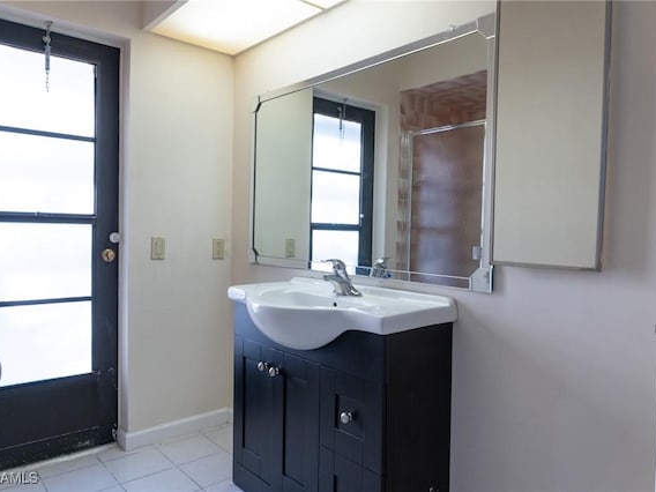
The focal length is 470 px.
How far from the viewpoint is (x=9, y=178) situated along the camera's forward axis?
80.9 inches

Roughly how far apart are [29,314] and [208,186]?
1.03 metres

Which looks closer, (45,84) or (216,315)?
(45,84)

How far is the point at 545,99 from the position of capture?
1311mm

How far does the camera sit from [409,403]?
1.46m

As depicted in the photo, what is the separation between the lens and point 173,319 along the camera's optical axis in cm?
247

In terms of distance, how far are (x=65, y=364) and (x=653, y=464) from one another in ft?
7.57

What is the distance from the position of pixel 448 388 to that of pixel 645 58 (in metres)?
1.10

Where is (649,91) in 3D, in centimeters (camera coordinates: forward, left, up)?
(116, -79, 38)

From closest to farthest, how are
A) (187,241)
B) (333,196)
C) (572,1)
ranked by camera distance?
(572,1), (333,196), (187,241)

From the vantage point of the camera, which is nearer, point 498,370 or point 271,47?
point 498,370

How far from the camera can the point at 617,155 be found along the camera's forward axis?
1217mm

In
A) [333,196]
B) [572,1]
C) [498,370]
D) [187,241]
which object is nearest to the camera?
[572,1]

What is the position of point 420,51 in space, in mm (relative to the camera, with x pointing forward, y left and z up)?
(1688, -331, 692)

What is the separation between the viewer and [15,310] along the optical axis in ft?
6.88

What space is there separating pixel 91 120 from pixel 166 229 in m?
0.62

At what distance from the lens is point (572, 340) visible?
1.31 meters

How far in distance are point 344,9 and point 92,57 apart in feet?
4.00

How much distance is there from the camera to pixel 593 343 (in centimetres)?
127

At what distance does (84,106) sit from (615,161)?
220 cm

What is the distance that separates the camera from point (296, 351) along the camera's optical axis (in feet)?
5.55

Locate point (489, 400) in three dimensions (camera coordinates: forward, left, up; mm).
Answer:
(1502, -510, -488)
